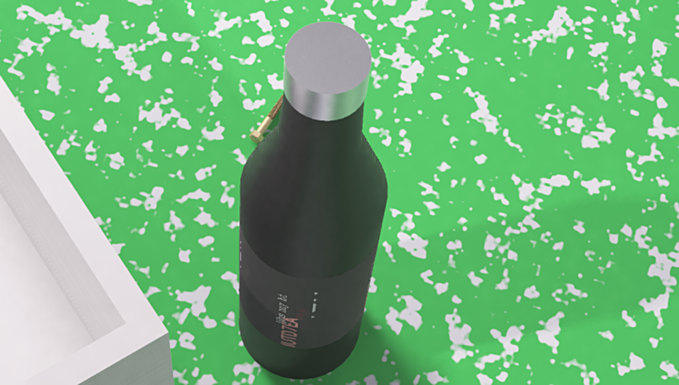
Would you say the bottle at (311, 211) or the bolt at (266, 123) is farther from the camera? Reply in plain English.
Seen from the camera, of the bottle at (311, 211) and the bolt at (266, 123) the further one is the bolt.
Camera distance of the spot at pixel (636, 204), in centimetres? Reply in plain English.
From the viewpoint of this photo, the spot at pixel (636, 204) is 71.0 centimetres away.
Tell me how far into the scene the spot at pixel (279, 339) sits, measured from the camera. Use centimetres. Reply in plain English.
In camera coordinates, the spot at pixel (279, 339) has a depth of 61.1 centimetres.
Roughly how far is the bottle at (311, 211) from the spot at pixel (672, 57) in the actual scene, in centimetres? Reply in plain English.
distance from the bottle at (311, 211) to the spot at pixel (672, 57) is roughly 32.4 centimetres
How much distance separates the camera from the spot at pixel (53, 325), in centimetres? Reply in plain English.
The picture puts the spot at pixel (53, 325) at a depth of 65.2 centimetres.
